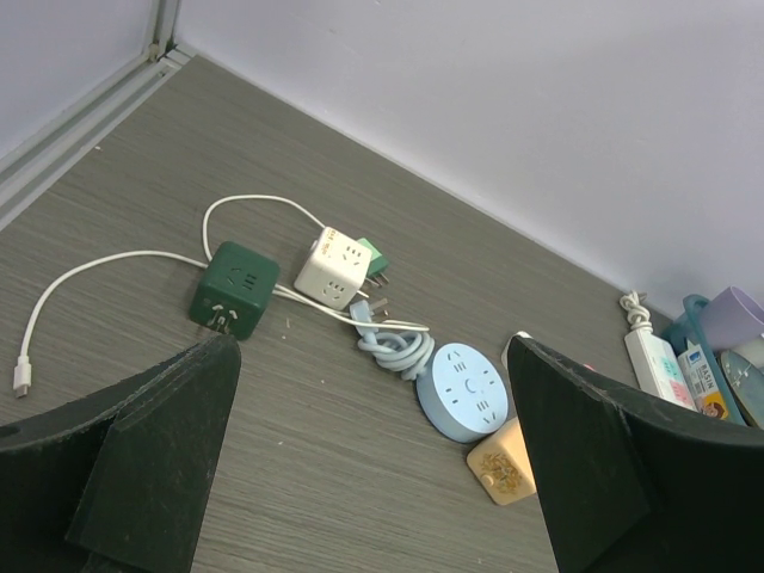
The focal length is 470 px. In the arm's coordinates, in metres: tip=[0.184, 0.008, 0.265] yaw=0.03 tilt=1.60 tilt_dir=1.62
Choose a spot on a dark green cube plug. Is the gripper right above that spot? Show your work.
Dark green cube plug: at (234, 289)
Where the gripper would land: (198, 535)
Offset right in the picture ≈ -0.024 m (as if seen from straight overhead; perspective puts the point's pixel right of the landing spot)
Offset up in the picture ≈ 0.167 m
Picture right, in the arm's axes = (cos(yaw), sin(yaw)) = (cos(0.03), sin(0.03)) = (1.000, 0.030)
Picture up, in the arm's axes = (-sin(yaw), cos(yaw)) = (-0.030, 1.000)
Move = offset right × picture right + offset up × picture up = -0.024 × (1.000, 0.030) + 0.167 × (-0.030, 1.000) = (-0.029, 0.166) m
New position = tip + move = (0.184, 0.008) + (-0.029, 0.166) = (0.155, 0.174) m
Length of the move = √((-0.029)² + 0.166²) = 0.169 m
Lined up (within 0.02 m)? 0.169 ≥ 0.02, so no
